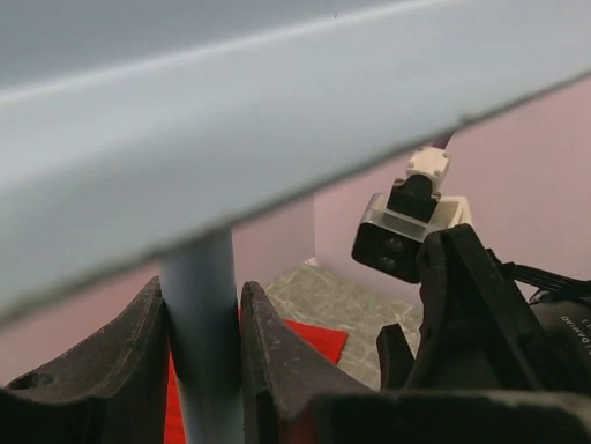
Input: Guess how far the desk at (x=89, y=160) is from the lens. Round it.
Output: 3 inches
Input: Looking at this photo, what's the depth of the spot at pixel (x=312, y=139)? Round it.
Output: 4 inches
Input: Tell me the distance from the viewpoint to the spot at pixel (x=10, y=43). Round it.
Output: 3 inches
